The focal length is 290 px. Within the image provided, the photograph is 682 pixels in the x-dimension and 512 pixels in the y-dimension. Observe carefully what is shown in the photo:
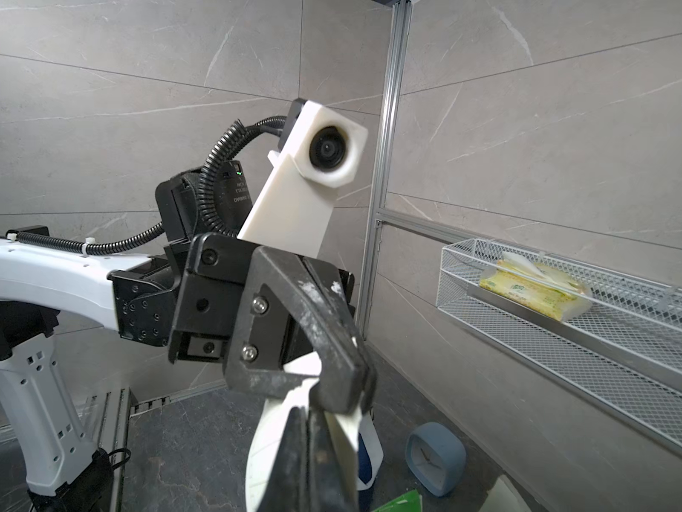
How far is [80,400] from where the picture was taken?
61.9cm

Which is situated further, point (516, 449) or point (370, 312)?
point (370, 312)

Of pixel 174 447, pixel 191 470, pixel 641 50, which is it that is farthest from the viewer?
pixel 174 447

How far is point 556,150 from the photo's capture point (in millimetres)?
546

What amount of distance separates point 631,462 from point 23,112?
3.788ft

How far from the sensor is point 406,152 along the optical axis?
32.98 inches

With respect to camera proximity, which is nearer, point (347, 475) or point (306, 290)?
point (347, 475)

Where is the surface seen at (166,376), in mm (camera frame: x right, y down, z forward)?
(-468, 299, 718)

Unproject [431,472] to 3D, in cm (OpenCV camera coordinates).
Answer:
(16.6, 38.1, 55.8)

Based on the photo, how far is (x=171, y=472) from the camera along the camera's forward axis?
0.514m

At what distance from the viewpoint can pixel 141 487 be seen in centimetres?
48.3

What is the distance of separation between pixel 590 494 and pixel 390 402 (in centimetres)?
37.6

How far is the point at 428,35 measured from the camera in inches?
29.68

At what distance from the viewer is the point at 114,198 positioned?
0.556 meters

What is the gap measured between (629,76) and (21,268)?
0.787 meters

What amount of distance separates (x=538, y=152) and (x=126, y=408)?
100.5 centimetres

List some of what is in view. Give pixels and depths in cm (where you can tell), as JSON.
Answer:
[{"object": "blue clock", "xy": [435, 457], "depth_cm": 54.4}, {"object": "receipt", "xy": [275, 434]}]

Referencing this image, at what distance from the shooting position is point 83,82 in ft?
1.600
